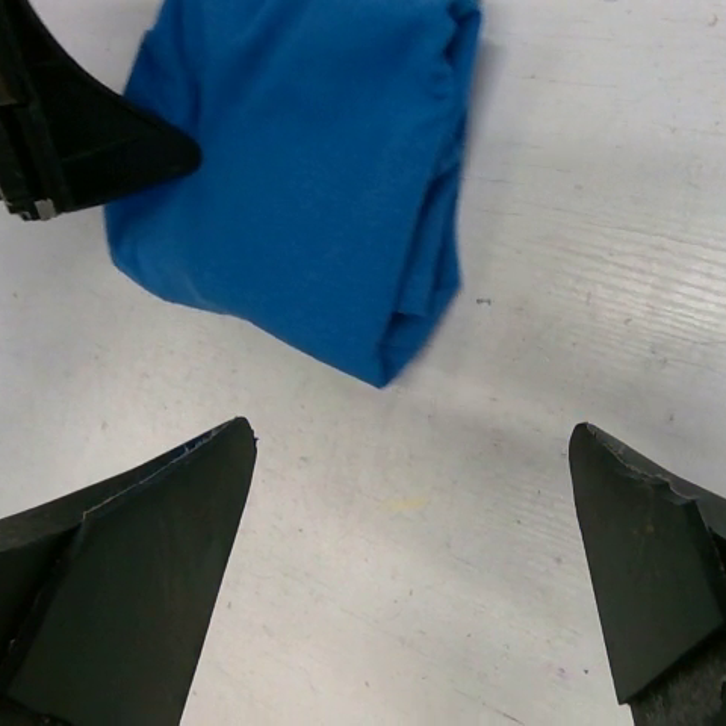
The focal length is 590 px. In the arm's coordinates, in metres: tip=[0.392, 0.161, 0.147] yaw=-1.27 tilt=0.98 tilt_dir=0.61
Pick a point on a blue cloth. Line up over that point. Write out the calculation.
Blue cloth: pixel (324, 106)
Spot straight below the gripper: (539, 416)
Gap right in the image ≈ -0.096 m
Gap up in the image ≈ 0.145 m
Image right, in the arm's axes = (cos(yaw), sin(yaw)) = (cos(-1.27), sin(-1.27)) = (0.296, -0.955)
Image up, in the arm's axes = (-sin(yaw), cos(yaw)) = (0.955, 0.296)
Move = gap right × image right + gap up × image up = -0.096 × (0.296, -0.955) + 0.145 × (0.955, 0.296) = (0.110, 0.135) m
Target = tip + move = (0.392, 0.161) + (0.110, 0.135) = (0.502, 0.296) m
Distance to move = √(0.110² + 0.135²) = 0.174 m
Lined up already (within 0.02 m)? 0.174 ≥ 0.02, so no
